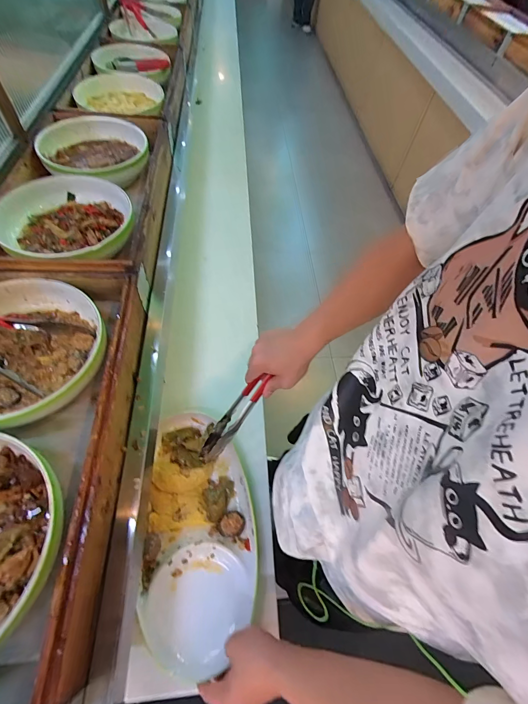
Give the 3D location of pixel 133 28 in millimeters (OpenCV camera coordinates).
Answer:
(-469, -1165, 1120)

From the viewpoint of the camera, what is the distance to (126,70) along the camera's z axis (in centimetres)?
95.6

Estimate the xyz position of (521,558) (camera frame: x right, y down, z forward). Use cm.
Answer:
(11.9, 9.5, 14.4)

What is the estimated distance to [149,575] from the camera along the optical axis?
0.47m

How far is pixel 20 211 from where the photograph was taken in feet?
2.07

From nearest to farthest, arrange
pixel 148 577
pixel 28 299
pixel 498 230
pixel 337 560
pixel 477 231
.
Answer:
pixel 498 230 → pixel 477 231 → pixel 337 560 → pixel 148 577 → pixel 28 299

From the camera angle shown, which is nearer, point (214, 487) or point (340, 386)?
point (340, 386)

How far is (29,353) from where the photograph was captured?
1.596 ft

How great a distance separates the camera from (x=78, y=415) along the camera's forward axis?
47.0 centimetres

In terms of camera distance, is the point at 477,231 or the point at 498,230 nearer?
the point at 498,230

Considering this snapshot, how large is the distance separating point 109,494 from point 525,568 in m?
0.42

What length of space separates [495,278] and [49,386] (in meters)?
0.55

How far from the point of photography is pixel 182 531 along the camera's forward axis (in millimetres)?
506

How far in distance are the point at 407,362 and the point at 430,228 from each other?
0.574ft

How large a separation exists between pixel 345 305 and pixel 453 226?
0.15 meters

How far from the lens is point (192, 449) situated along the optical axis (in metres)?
0.56

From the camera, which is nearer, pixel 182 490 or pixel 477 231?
pixel 477 231

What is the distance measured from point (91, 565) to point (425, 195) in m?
0.57

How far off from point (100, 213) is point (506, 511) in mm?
752

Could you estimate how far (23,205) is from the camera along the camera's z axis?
62.9 centimetres

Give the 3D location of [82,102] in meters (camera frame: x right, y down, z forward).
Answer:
(-0.522, -0.717, 0.894)

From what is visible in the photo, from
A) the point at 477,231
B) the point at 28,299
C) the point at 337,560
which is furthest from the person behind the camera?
the point at 28,299

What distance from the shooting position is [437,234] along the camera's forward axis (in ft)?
1.09
